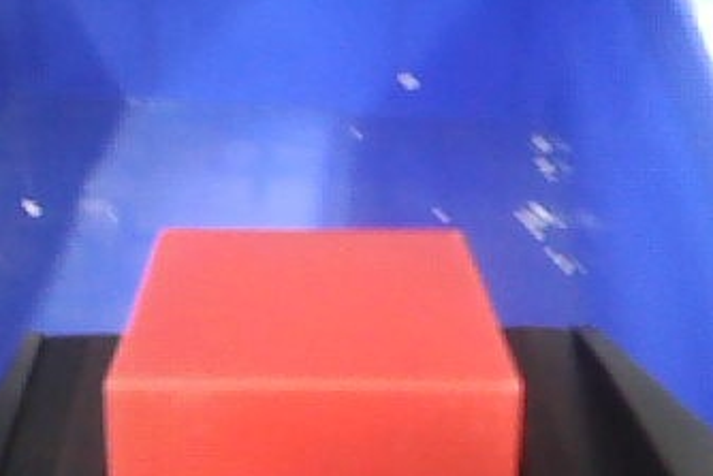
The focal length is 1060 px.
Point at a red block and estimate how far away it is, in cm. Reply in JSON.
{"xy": [317, 391], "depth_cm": 8.0}
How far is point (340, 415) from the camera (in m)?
0.080
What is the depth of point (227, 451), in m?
0.081
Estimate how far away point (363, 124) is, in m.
0.585
